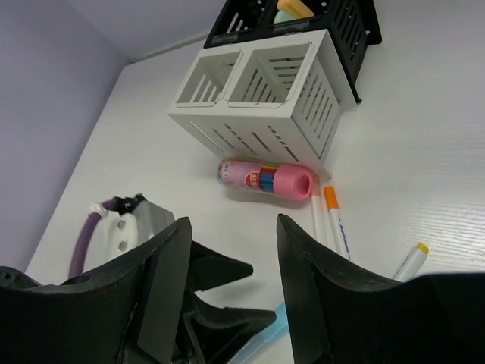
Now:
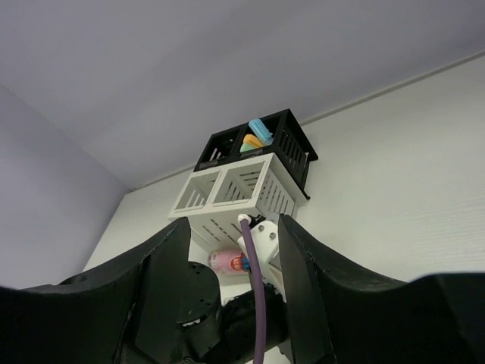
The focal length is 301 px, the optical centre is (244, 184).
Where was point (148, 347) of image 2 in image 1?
on the gripper
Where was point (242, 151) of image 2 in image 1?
[276, 22]
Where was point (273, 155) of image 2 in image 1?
[325, 33]
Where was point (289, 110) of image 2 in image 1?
out of view
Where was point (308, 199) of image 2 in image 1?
[359, 102]
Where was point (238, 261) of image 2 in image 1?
[256, 178]
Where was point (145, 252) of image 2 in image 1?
on the gripper
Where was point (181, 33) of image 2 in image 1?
out of view
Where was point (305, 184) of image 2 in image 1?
[357, 79]
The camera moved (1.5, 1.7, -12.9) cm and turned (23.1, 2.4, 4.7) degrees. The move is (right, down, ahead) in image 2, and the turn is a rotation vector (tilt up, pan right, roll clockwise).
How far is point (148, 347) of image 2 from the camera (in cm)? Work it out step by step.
Same point in image 1: it moves with the camera, so can't triangulate
Depth ≈ 8.3 cm
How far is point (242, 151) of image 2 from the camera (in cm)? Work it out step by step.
Same point in image 1: (276, 22)
Lens distortion: small
Without the rotation = (276, 22) rotated by (-23.1, -2.4, -4.7) degrees = (253, 156)
Disparity in x = 253 - 242 = 11 px
Pixels from centre = 253 - 244 = 9 px
Depth = (focal length * move right - pixels from centre * move ahead) / disparity = (301 * 1.5 - 9 * (-12.9)) / 11 = (451.5 - (-116.1)) / 11 = 567.6 / 11 = 51.6 cm
